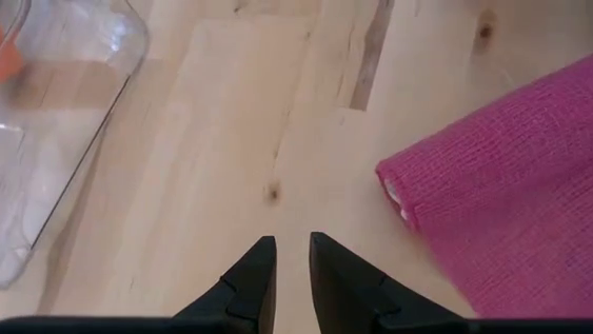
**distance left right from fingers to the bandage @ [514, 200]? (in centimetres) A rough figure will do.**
right 10

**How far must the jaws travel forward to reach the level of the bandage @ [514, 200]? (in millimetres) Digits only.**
45

